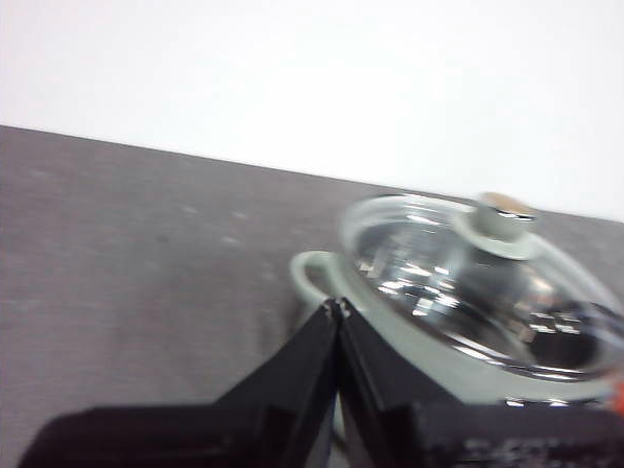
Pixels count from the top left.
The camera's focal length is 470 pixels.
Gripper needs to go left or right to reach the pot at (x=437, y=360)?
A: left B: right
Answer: B
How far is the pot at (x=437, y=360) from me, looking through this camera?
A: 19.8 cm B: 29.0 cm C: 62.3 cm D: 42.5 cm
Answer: B
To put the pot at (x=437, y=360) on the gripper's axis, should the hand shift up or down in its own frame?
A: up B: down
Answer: B
